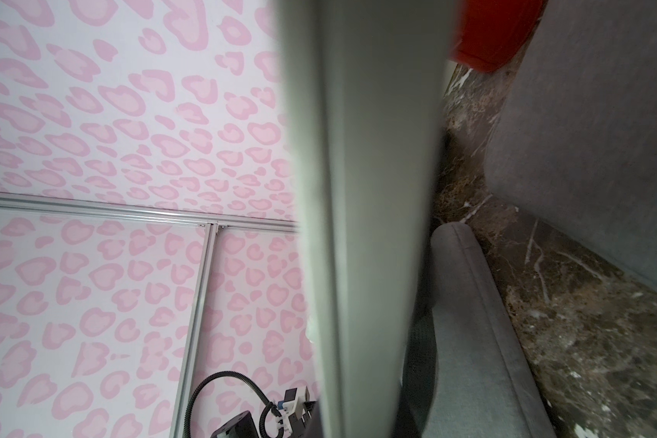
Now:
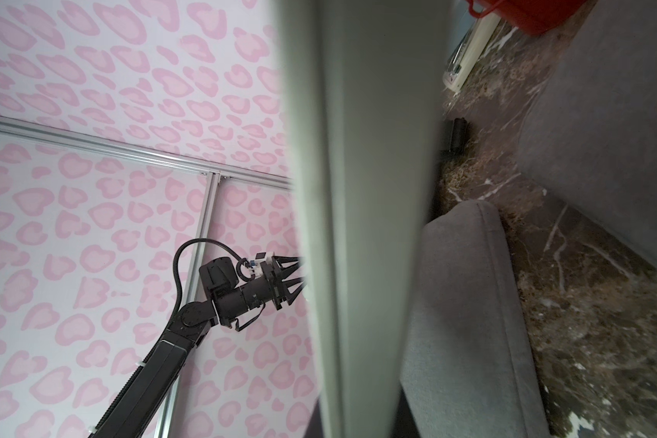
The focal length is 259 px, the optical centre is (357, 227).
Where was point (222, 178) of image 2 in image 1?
[219, 228]
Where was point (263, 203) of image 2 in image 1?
[262, 247]
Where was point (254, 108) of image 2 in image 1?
[247, 159]
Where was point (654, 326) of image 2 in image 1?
[632, 324]
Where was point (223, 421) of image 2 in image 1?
out of view
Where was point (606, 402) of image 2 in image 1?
[605, 408]
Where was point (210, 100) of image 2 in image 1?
[205, 157]
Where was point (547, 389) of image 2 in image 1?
[550, 403]
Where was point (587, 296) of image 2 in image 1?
[569, 303]
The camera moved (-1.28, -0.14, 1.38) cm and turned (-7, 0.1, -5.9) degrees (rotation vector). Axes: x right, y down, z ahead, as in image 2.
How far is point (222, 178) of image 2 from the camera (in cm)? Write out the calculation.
Same point in image 1: (219, 228)
Lens distortion: small
With the camera's turn undone = (219, 228) rotated by (7, -0.1, 5.9) degrees = (219, 182)
Shift in y = 182 - 178 = 4 px, too small to triangulate
Estimated depth ~ 87.5 cm
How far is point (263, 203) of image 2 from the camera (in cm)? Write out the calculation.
Same point in image 1: (262, 247)
Lens distortion: small
With the camera's turn undone = (262, 247) rotated by (7, -0.1, 5.9) degrees = (262, 205)
Shift in y = 205 - 203 = 2 px, too small to triangulate
Estimated depth ~ 91.1 cm
